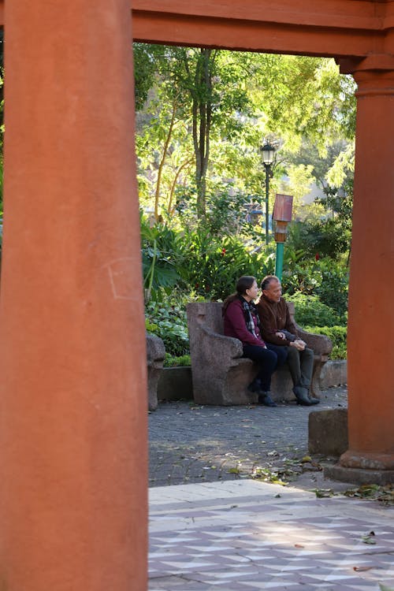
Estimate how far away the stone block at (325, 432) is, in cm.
845.3
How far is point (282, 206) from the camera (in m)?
14.984
